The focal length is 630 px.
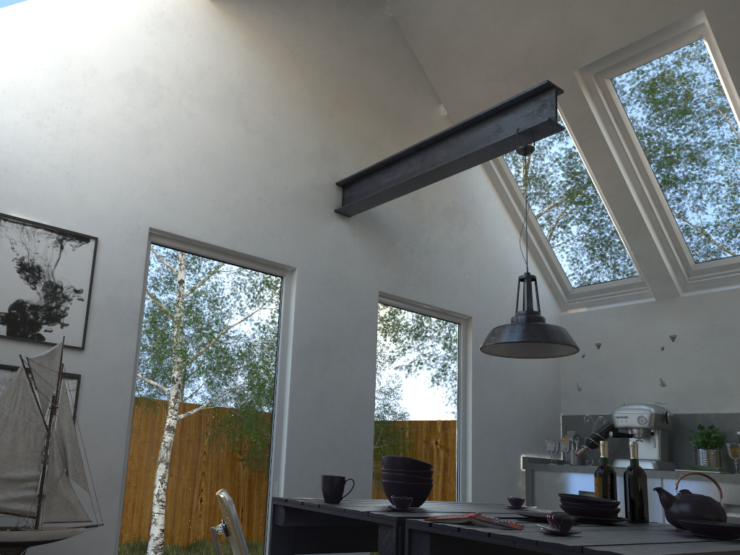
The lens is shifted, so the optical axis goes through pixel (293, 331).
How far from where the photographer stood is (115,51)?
3414 mm

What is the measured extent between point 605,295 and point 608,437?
1.24 metres

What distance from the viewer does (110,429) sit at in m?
3.14

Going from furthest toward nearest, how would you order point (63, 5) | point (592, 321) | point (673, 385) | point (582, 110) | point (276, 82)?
point (592, 321) > point (673, 385) > point (582, 110) > point (276, 82) > point (63, 5)

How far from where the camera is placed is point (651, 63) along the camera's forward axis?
4.10 metres

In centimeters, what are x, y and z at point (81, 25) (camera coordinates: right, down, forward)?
(-109, -161, 332)

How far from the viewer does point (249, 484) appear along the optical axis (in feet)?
12.0

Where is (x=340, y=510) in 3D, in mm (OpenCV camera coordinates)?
(175, 678, 2392)

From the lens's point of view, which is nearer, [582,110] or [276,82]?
[276,82]

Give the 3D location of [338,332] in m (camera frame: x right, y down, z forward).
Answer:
(0.30, 0.01, 4.08)

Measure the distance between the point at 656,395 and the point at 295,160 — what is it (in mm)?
3243

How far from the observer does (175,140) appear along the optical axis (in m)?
3.56

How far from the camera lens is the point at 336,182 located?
13.9ft

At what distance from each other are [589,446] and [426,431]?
4.30 ft

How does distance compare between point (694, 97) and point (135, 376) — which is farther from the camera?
point (694, 97)

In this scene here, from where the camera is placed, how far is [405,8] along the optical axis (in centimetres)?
470

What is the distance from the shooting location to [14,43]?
10.2 feet

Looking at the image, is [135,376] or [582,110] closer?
[135,376]

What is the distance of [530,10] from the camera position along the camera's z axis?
4.18 metres

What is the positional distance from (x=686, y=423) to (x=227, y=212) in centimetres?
362

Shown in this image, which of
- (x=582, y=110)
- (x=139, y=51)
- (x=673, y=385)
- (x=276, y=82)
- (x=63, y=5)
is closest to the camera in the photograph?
(x=63, y=5)

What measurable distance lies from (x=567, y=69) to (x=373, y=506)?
11.1 feet

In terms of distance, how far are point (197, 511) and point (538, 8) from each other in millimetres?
3846
